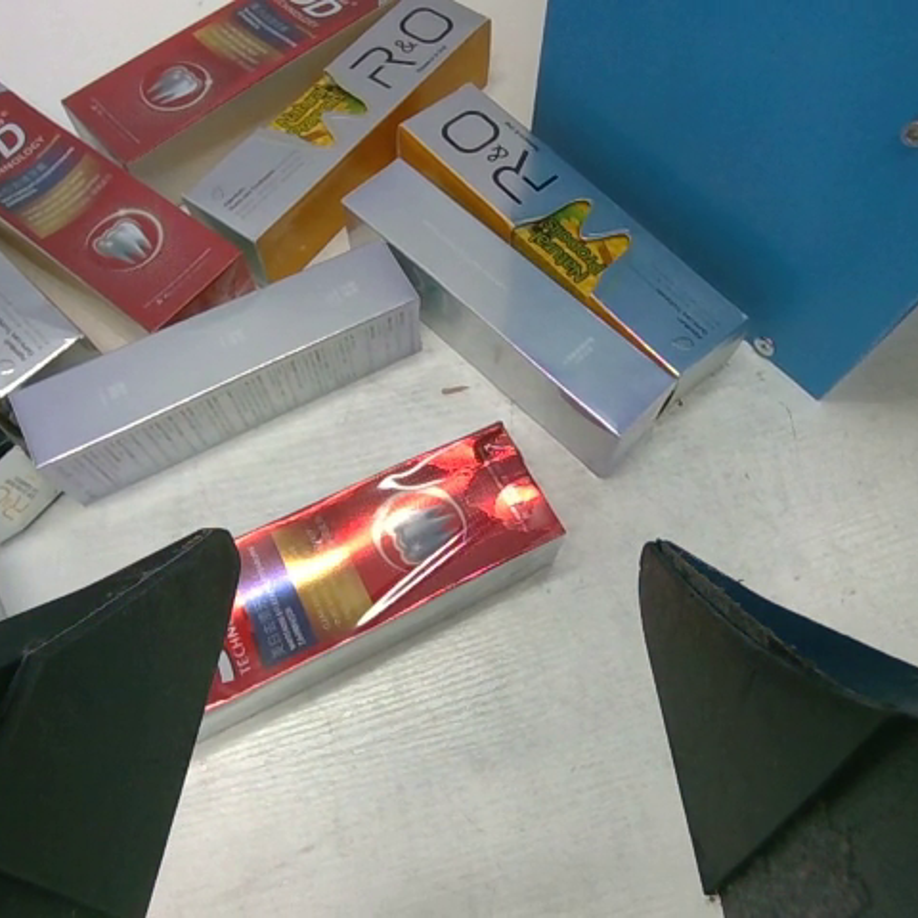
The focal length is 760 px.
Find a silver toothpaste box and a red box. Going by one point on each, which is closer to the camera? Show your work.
Silver toothpaste box: at (169, 396), depth ≈ 30.0 cm
Red box: at (12, 163), depth ≈ 35.4 cm
Depths: 30.0 < 35.4
Closer: silver toothpaste box
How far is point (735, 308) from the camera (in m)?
0.325
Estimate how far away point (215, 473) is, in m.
0.334
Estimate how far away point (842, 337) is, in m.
0.319
